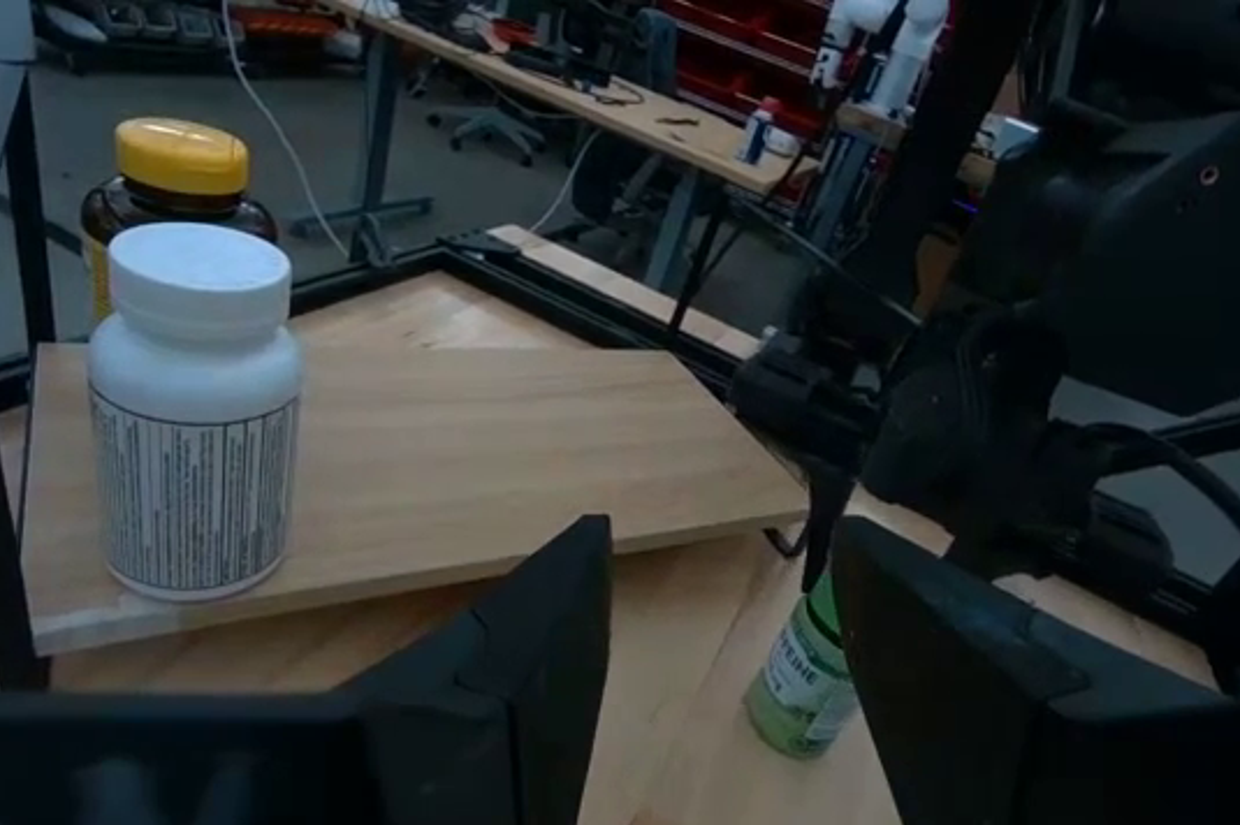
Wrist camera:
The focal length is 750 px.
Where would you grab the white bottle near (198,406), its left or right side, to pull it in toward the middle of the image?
Right.
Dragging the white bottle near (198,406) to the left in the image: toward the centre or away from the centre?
Away from the centre.
